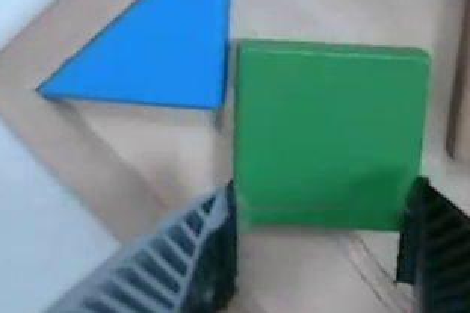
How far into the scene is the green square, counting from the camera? About 12.6 cm from the camera.
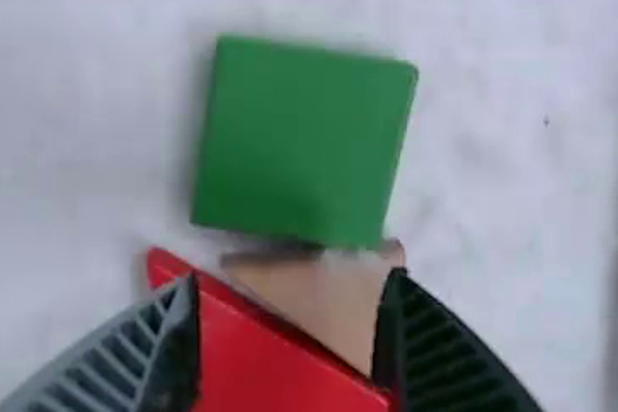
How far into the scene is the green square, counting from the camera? About 13.4 cm from the camera.
